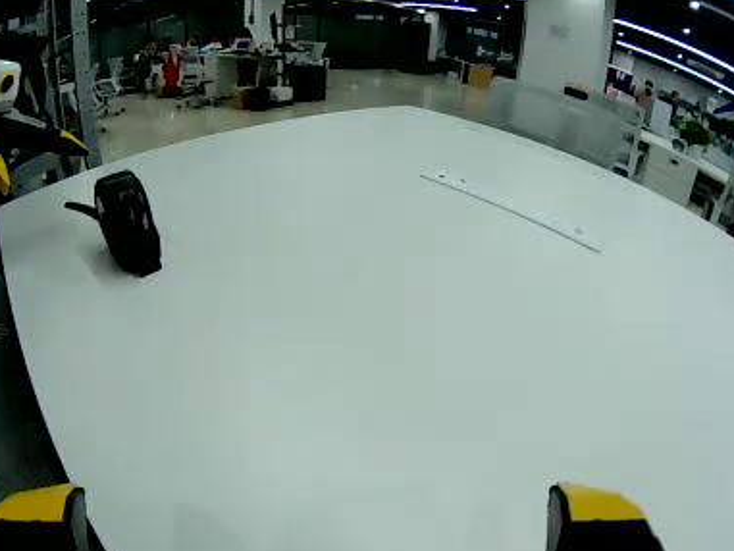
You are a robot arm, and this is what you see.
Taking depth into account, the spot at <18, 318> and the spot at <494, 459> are 40.4 cm apart.
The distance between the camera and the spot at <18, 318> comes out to 26.8 cm.
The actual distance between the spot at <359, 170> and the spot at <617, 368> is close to 46.7 cm.
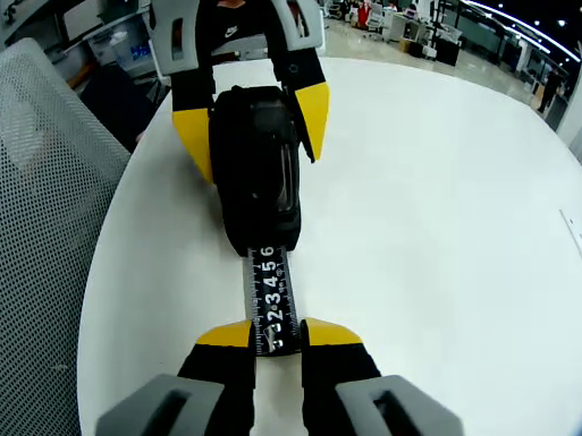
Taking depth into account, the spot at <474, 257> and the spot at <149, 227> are 26.3 cm apart.
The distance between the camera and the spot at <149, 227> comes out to 16.6 cm.
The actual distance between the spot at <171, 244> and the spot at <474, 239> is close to 24.5 cm.
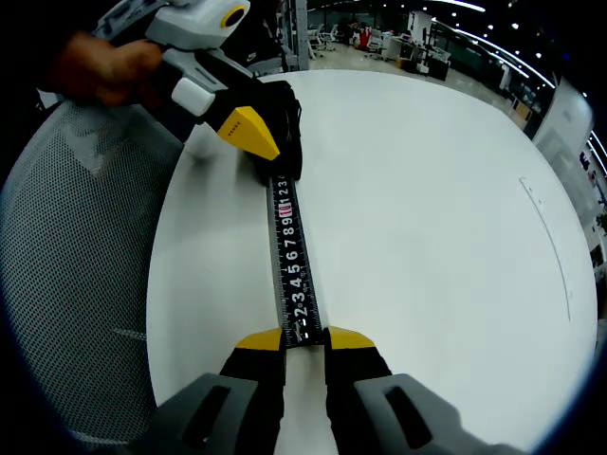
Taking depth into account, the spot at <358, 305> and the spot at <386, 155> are 17.3 cm apart.
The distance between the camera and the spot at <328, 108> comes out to 27.0 cm.
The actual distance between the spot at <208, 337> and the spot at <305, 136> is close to 24.1 cm.
